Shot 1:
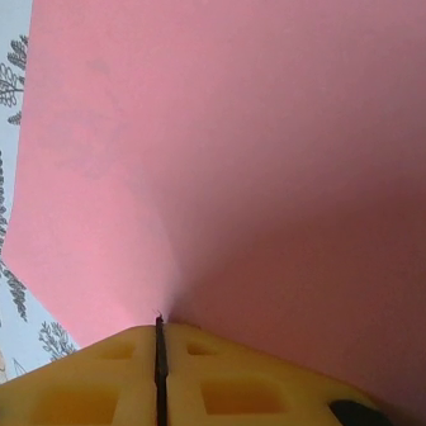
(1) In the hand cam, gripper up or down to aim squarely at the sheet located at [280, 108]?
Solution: I'd say up.
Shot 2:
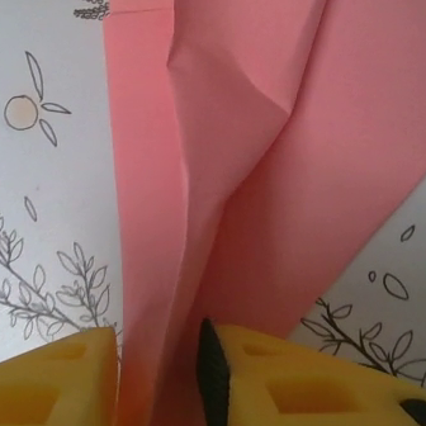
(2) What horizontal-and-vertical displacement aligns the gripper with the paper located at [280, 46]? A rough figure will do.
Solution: Just 1 inch right and 2 inches up.
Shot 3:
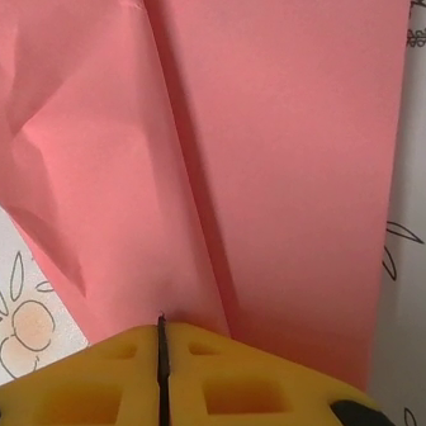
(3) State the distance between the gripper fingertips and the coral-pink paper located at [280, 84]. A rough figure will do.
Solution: About 2 inches from the coral-pink paper located at [280, 84].
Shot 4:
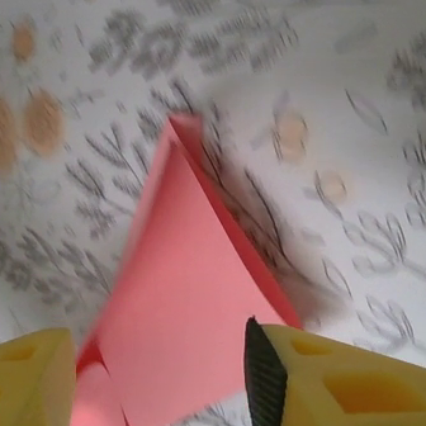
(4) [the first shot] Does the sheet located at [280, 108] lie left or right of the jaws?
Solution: Right, judging by the image.
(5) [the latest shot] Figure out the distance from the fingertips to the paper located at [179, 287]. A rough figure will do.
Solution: My estimate: 3 inches.
